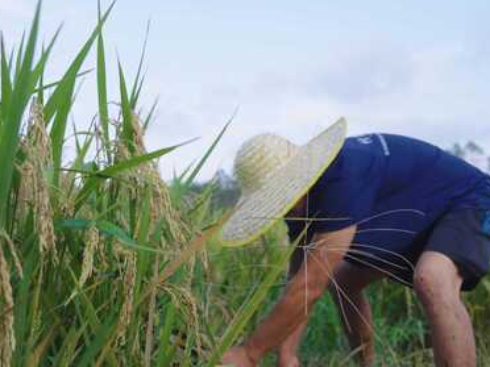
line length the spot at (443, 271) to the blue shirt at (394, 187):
1ft
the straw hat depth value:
8ft
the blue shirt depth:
9ft
